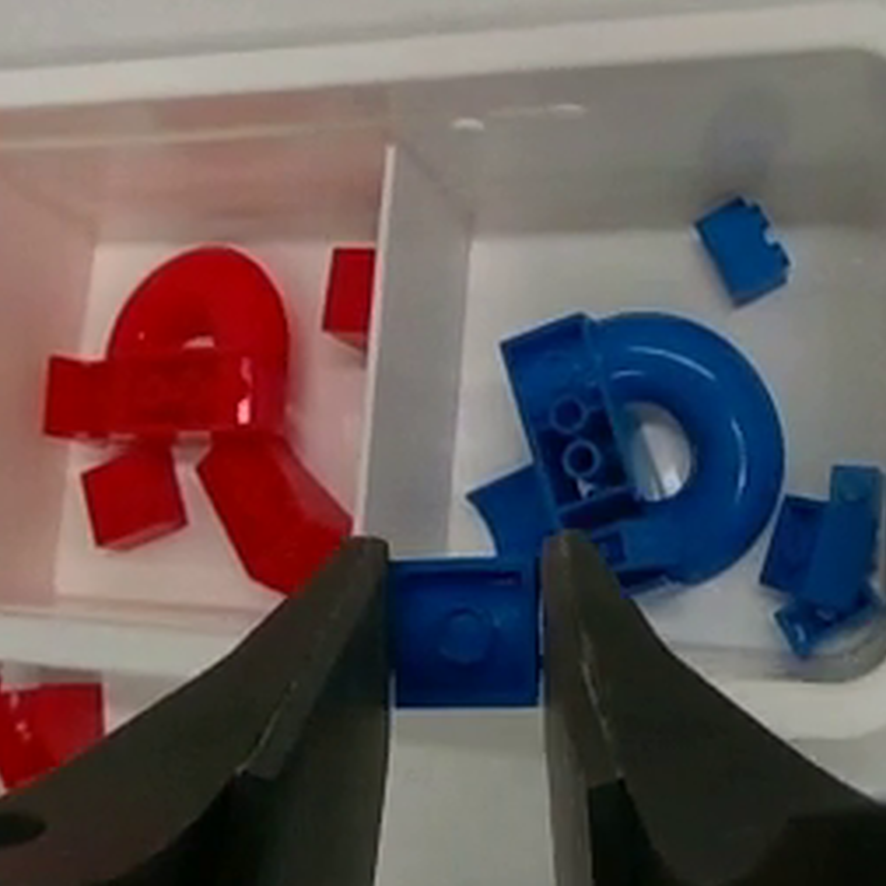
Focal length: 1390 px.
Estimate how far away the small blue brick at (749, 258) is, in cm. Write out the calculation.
True span ≈ 1.7 cm
Edge pixels: (722, 205), (766, 292)
Apparent span = √((766 - 722)² + (292 - 205)²) = 97 px
Depth = focal length · true span / apparent span = 1390 · 1.7 / 97 = 24.4 cm
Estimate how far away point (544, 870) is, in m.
0.244
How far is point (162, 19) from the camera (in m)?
0.305
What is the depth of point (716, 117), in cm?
21.3
